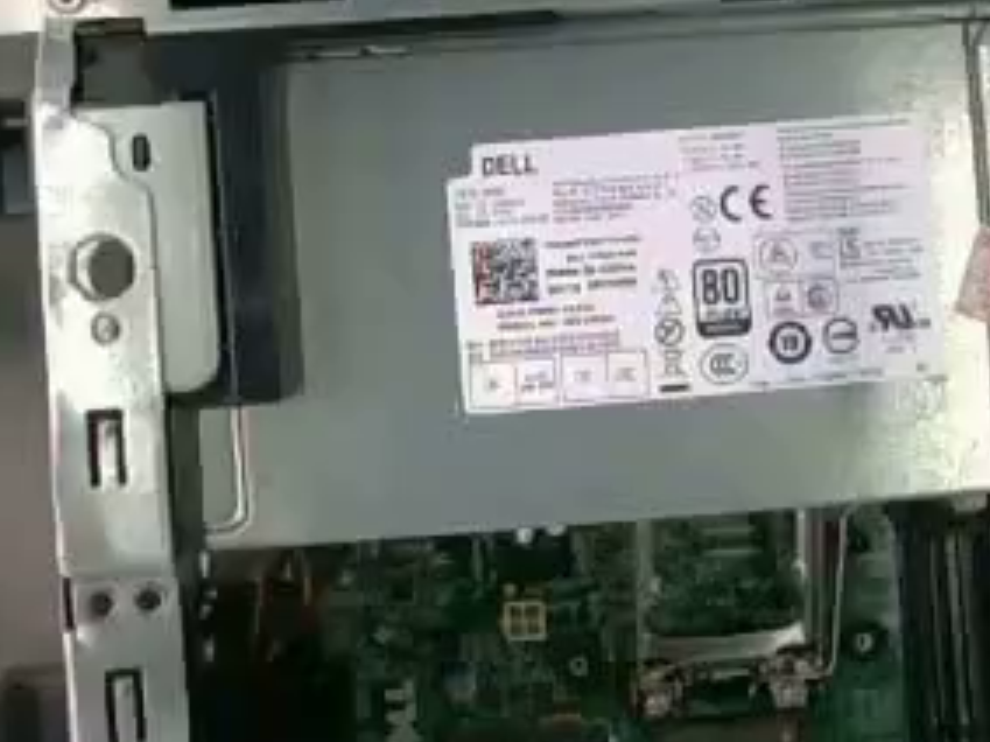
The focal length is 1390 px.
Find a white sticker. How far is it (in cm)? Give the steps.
Position in the image: (708, 260)
Opposite edges: (456, 281), (927, 244)
Size in pixels = √((927 - 456)² + (281 - 244)²) = 472 px
Real size ≈ 7.6 cm
Distance from the camera = focal length × real size / size in pixels = 1390 × 7.6 / 472 = 22.4 cm
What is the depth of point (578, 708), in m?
0.356
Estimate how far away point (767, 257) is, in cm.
22.1
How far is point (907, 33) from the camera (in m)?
0.222
